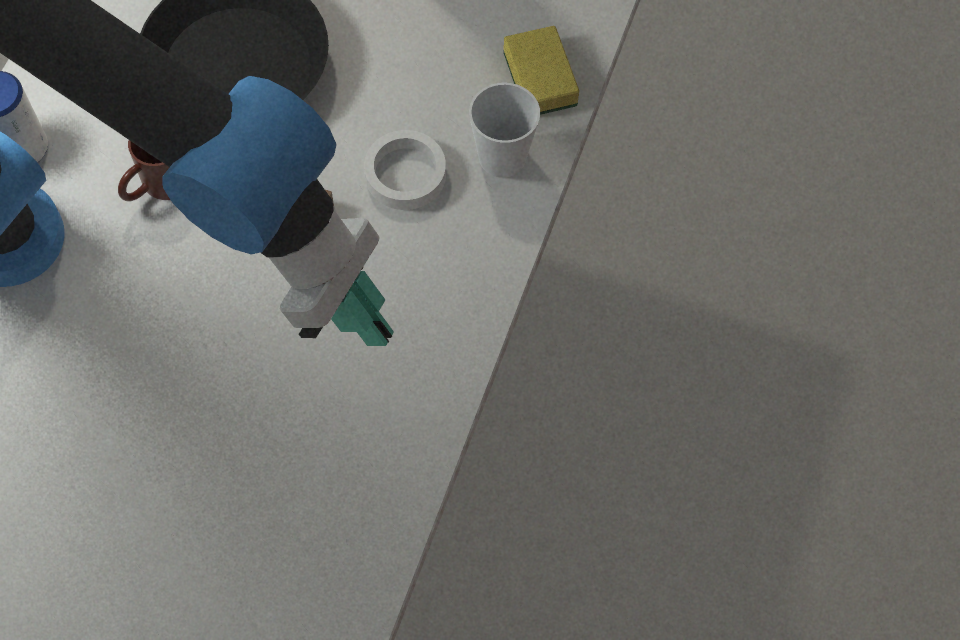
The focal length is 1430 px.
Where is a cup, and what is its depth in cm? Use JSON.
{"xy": [503, 122], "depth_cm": 176.4}
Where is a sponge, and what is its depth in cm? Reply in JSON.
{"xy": [542, 68], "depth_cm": 179.8}
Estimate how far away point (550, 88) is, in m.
1.785
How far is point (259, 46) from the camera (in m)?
1.843
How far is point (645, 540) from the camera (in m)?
2.430
